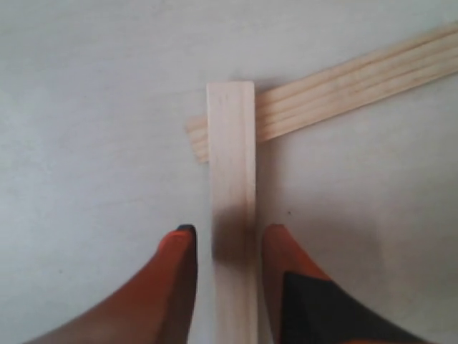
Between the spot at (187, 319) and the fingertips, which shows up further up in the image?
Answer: the fingertips
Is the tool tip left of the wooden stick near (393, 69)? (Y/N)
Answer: Y
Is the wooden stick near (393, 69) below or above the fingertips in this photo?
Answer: above
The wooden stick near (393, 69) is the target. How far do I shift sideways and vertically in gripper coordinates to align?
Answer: 62 mm to the right, then 55 mm up
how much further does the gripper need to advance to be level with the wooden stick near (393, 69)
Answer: 39 mm
